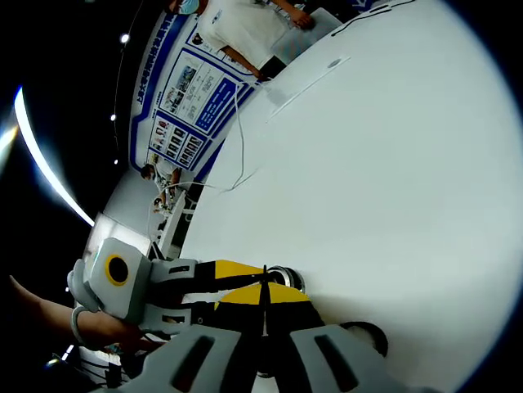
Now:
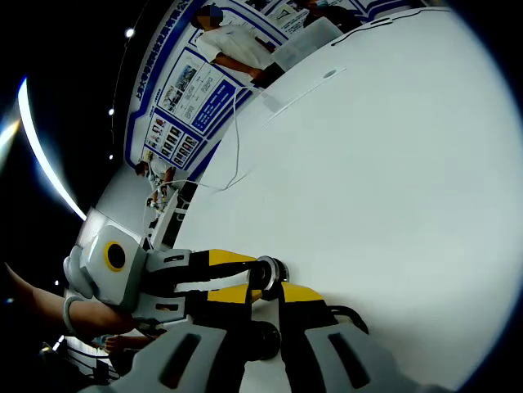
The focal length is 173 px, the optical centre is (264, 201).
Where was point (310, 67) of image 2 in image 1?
[311, 59]
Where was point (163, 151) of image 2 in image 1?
[168, 152]
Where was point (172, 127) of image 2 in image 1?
[176, 128]
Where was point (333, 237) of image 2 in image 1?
[350, 244]
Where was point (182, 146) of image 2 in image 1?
[187, 146]
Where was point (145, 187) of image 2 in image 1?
[152, 190]
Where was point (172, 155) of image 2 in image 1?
[178, 156]
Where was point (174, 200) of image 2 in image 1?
[182, 200]
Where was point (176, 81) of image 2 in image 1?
[177, 82]
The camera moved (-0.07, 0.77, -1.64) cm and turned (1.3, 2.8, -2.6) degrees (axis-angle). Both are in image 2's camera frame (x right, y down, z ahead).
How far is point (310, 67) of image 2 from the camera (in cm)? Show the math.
Match in image 1: (311, 59)
Lens distortion: too large to triangulate
Depth ≈ 49.6 cm
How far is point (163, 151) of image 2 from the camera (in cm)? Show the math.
Match in image 1: (168, 152)
Lens distortion: too large to triangulate
Depth ≈ 297.7 cm
